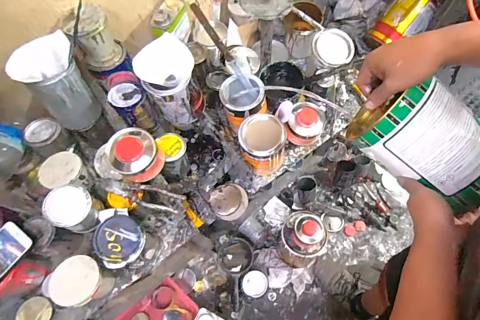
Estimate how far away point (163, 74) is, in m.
0.626
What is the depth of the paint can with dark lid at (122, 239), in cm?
63.6
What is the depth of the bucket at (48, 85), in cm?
66.0
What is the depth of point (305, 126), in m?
0.781
